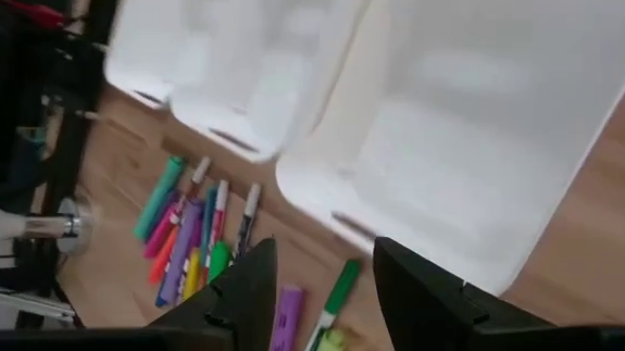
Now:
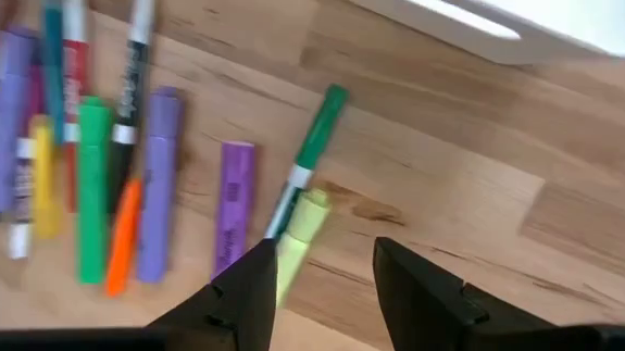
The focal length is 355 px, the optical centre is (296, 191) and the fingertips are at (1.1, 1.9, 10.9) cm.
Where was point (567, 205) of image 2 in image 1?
out of view
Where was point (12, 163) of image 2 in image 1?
[180, 272]
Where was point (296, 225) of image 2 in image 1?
out of view
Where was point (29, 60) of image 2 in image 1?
[197, 217]
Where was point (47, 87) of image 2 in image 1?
[202, 232]
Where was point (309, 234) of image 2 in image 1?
out of view
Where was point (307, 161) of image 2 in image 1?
[330, 308]
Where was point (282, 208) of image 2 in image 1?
[311, 340]
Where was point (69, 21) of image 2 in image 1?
[218, 198]
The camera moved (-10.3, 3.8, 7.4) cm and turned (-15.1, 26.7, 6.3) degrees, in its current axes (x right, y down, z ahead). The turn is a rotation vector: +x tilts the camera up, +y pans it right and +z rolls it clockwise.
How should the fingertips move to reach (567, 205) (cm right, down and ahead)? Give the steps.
In image 1: out of view, so can't triangulate
Depth by eye ≈ 18.3 cm
Right of the camera ≈ 14.1 cm
Down from the camera ≈ 0.8 cm
Offset = (right, down, depth) - fingertips = (14.1, 0.8, 18.3) - (1.1, 1.9, 10.9) = (13.0, -1.1, 7.4) cm
Is that point where the fingertips would close? no
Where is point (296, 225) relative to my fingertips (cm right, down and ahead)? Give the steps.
In image 1: out of view, so can't triangulate
Depth by eye ≈ 20.0 cm
Right of the camera = (x - centre x) × depth / focal length = (296 - 296) × 20.0 / 355 = 0.0 cm
Down from the camera = (y - centre y) × depth / focal length = (225 - 191) × 20.0 / 355 = 1.9 cm
Offset = (right, down, depth) - fingertips = (0.0, 1.9, 20.0) - (1.1, 1.9, 10.9) = (-1.1, 0.0, 9.1) cm
Is that point where the fingertips would close? no
